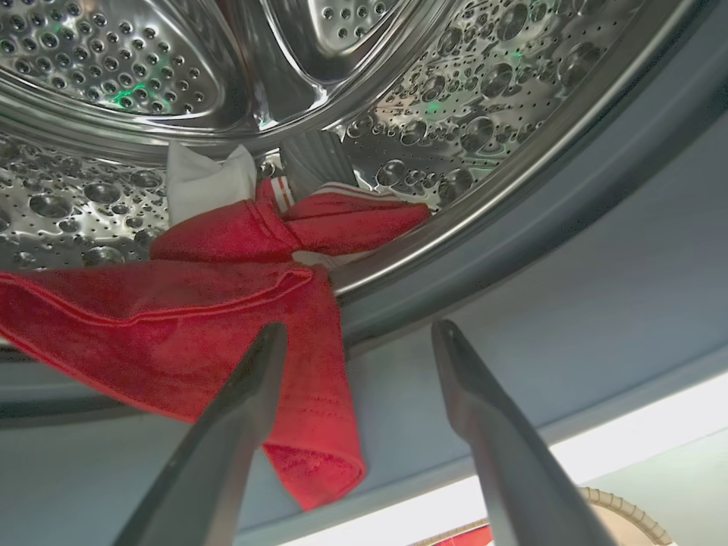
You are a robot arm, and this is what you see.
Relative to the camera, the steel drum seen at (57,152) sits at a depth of 12 inches.
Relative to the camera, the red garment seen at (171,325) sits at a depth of 6 inches.
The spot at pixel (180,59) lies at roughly 13 inches from the camera.
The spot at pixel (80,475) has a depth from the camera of 4 inches.
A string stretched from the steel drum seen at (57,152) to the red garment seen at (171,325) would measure 11 inches.
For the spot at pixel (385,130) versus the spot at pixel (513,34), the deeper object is the spot at pixel (385,130).
